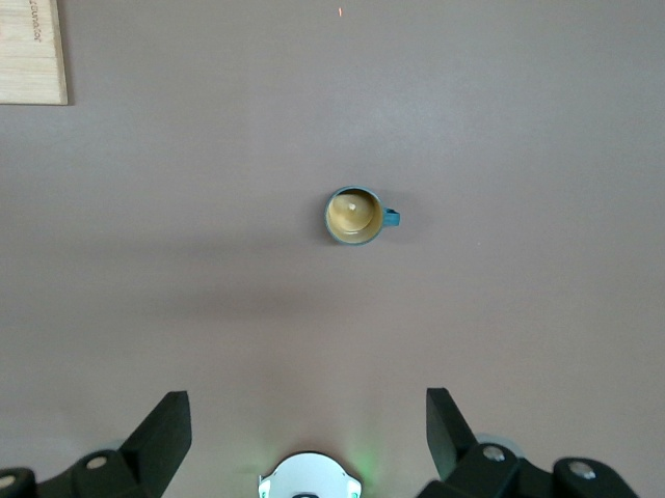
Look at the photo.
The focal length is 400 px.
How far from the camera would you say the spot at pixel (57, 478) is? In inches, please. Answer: 4.2 inches.
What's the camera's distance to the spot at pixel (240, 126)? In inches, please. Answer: 24.2 inches.
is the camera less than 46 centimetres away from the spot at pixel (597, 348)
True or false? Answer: False.
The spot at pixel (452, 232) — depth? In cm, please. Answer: 64.5 centimetres.
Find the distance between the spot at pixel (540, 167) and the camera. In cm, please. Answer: 62.1 centimetres.
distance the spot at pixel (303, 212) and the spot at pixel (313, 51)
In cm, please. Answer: 23.9 centimetres.
